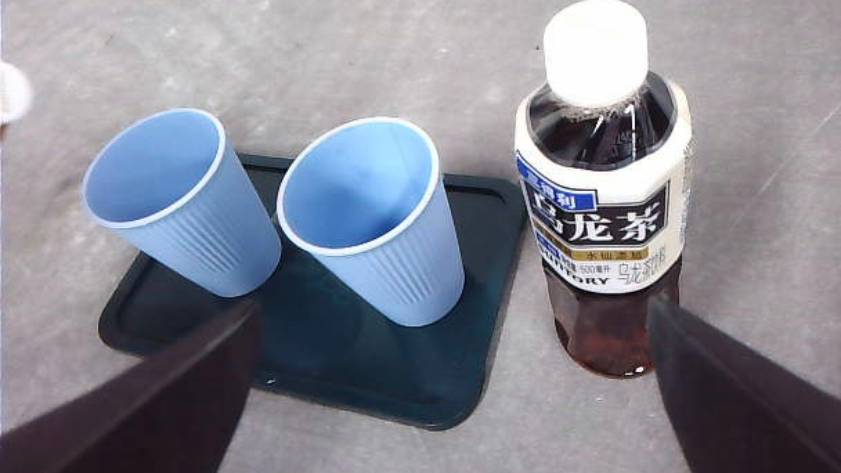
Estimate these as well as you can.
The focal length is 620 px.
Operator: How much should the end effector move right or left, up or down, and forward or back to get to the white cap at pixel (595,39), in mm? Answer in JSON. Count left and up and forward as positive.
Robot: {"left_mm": -42, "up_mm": 41, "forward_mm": 83}
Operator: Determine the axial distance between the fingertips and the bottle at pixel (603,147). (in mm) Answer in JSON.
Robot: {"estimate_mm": 82}
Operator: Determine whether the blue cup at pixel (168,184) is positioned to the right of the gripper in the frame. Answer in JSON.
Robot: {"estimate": false}
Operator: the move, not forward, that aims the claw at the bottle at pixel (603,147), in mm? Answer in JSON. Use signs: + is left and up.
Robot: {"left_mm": -47, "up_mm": 7}
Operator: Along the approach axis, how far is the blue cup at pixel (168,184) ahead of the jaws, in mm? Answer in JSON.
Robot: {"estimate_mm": 253}
